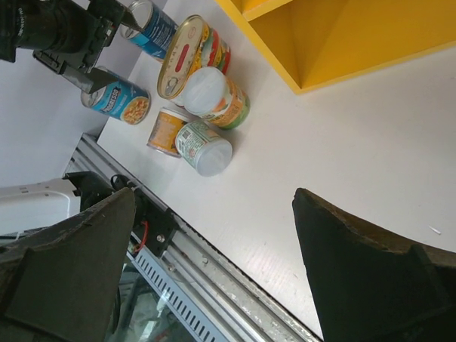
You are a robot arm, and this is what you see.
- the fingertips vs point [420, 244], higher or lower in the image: Higher.
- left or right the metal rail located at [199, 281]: Left.
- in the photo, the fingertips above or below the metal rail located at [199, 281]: Above.
